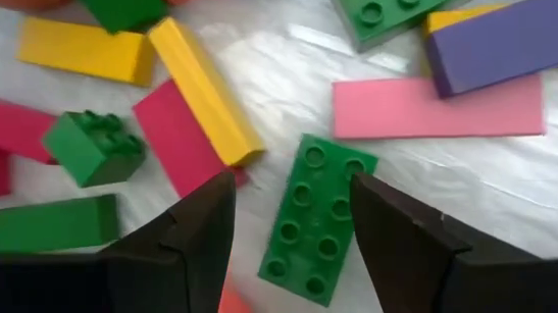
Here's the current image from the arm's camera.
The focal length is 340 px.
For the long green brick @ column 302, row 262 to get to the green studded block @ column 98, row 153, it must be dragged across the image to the left.
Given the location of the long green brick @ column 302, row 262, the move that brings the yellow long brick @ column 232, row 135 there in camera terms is 3 centimeters to the right, 5 centimeters down and 1 centimeter back.
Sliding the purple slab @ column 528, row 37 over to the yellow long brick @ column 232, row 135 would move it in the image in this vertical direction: down.
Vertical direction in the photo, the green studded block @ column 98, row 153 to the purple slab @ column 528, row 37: up.
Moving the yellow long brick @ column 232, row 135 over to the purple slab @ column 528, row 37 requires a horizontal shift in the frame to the right.
